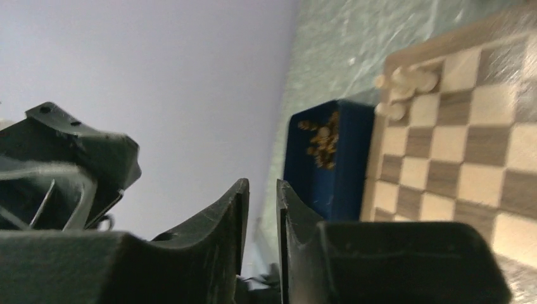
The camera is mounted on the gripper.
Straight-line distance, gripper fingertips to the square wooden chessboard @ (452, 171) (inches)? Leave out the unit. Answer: 6.5
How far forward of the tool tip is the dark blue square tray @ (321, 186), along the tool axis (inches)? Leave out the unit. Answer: 7.0
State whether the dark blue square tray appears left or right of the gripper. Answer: right
